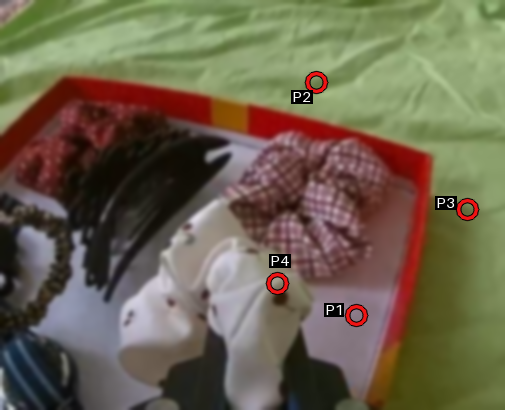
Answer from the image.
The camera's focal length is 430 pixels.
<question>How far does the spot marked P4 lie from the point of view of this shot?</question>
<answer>0.095 metres</answer>
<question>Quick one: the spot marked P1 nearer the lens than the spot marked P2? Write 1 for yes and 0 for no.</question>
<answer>1</answer>
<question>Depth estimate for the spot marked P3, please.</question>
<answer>0.221 metres</answer>
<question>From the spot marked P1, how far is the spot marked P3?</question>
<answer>0.096 metres</answer>
